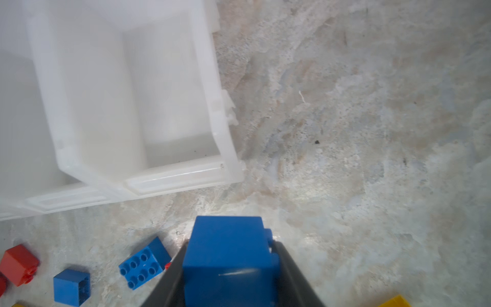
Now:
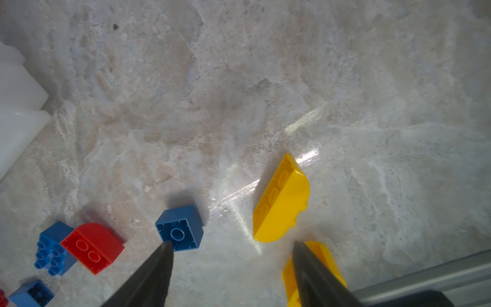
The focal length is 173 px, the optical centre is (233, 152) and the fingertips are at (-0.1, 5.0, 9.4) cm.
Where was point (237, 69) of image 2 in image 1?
[392, 216]
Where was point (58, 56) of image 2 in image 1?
[259, 133]
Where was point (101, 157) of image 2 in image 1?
[238, 212]
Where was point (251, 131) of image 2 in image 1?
[378, 263]
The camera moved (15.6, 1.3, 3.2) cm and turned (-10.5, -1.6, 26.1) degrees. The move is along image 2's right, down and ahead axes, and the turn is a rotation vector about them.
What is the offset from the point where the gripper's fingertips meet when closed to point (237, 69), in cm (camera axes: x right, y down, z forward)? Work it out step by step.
In image 1: (392, 216)
Lens distortion: small
Corrected for the turn = (392, 216) rotated by (10.5, 1.6, -26.1) degrees = (404, 107)
Parallax in x = 404 - 237 = 167 px
Pixels from centre = 404 - 233 = 171 px
Depth = (focal length * move right - pixels from centre * move ahead) / parallax = (173 * 15.6 - 171 * 3.2) / 167 = (2698.8 - 547.2) / 167 = 2151.6 / 167 = 12.9 cm
Right of the camera ≈ 0.3 cm
Down from the camera ≈ -5.9 cm
From the fingertips = (right, down, depth) - fingertips = (0.3, -5.9, 12.9) - (-0.1, 5.0, 9.4) = (0.4, -10.9, 3.5) cm
Between the fingers? no
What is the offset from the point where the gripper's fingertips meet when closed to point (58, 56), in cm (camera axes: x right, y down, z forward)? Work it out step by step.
In image 1: (259, 133)
Lens distortion: small
Corrected for the turn = (259, 133) rotated by (10.5, 1.6, -26.1) degrees = (246, 90)
Parallax in x = 246 - 58 = 188 px
Pixels from centre = 246 - 233 = 13 px
Depth = (focal length * move right - pixels from centre * move ahead) / parallax = (173 * 15.6 - 13 * 3.2) / 188 = (2698.8 - 41.6) / 188 = 2657.2 / 188 = 14.1 cm
Right of the camera ≈ -14.3 cm
Down from the camera ≈ -7.5 cm
From the fingertips = (right, down, depth) - fingertips = (-14.3, -7.5, 14.1) - (-0.1, 5.0, 9.4) = (-14.2, -12.5, 4.7) cm
Between the fingers? no
